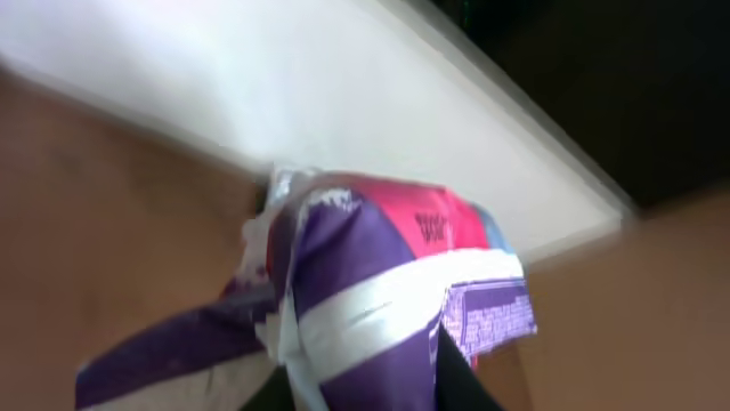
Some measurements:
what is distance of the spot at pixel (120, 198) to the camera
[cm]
49.7
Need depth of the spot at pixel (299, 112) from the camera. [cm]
55.8
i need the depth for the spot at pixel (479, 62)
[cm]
52.8
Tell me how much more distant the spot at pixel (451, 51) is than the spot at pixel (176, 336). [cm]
39.6
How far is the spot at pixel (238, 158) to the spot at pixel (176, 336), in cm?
58.9
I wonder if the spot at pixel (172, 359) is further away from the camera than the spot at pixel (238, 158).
no
